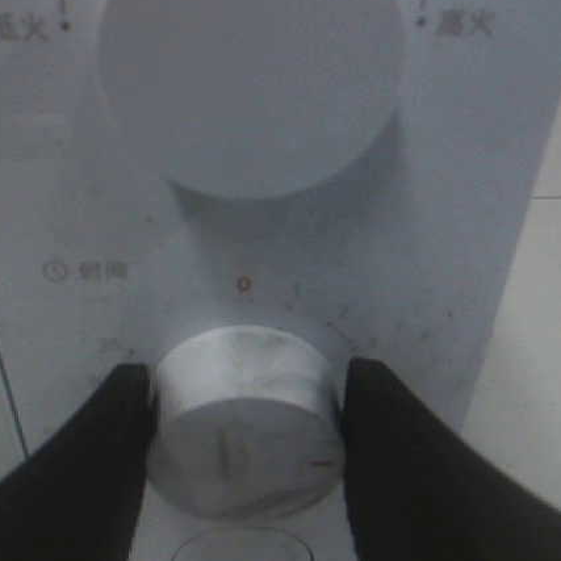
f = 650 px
In the eye-in-hand camera, the up/down gap between the gripper's aim and the round button at pixel [243, 560] is 0.056 m down.
Along the gripper's pointing direction, the round button at pixel [243, 560] lies ahead of the fingertips by 0.019 m.
To point right at the larger power knob at pixel [248, 67], the image-frame shift for the gripper is up.
